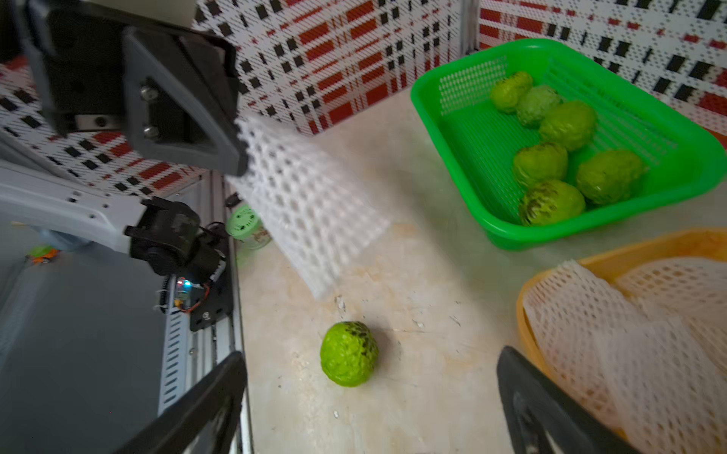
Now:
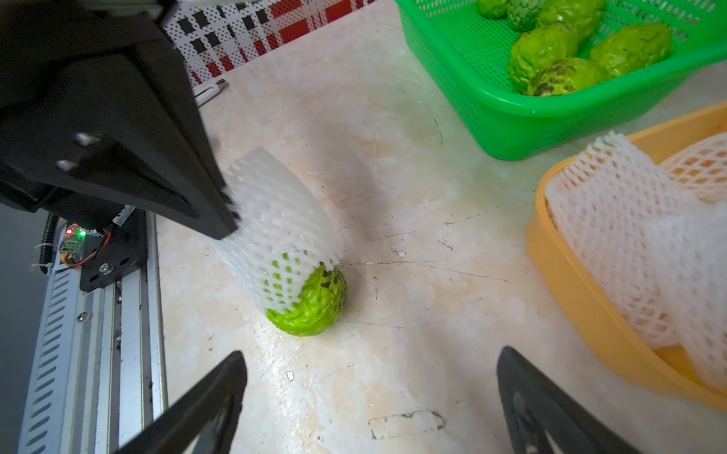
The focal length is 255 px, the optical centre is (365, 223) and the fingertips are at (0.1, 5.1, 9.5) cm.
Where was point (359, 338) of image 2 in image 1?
[386, 390]
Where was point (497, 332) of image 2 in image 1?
[490, 398]
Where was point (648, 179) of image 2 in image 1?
[601, 298]
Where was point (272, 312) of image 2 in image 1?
[324, 363]
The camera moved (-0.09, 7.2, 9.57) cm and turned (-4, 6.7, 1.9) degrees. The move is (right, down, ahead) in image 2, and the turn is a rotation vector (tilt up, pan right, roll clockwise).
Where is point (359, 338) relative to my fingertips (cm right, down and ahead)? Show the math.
In image 1: (386, 390)
Lens distortion: small, but non-square pixels can throw off triangulation
Depth ≈ 22.6 cm
Right of the camera ≈ -0.6 cm
Down from the camera ≈ 9.6 cm
From the fingertips = (right, down, depth) − fingertips = (-0.6, 9.6, 22.6) − (0.1, 5.1, 9.5) = (-0.7, 4.5, 13.1) cm
If I closed now, would that point be between the fingertips? no
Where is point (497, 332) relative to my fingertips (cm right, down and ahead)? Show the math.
In image 1: (490, 398)
Lens distortion: small
With the camera's turn undone = (490, 398) rotated by (4, -6.7, -1.9) degrees = (455, 362)
Parallax in x = 455 − 497 = -42 px
Pixels from centre = 455 − 365 = 90 px
Depth = (focal length × move right − pixels from centre × move ahead) / parallax = (255 × (-0.09) − 90 × 9.57) / (-42) = (-22.95 − 861.3) / (-42) = -884.25 / (-42) = 21.1 cm
Right of the camera ≈ 10.9 cm
Down from the camera ≈ 8.4 cm
From the fingertips = (right, down, depth) − fingertips = (10.9, 8.4, 21.1) − (0.1, 5.1, 9.5) = (10.8, 3.3, 11.6) cm
If I closed now, would that point be between the fingertips? no
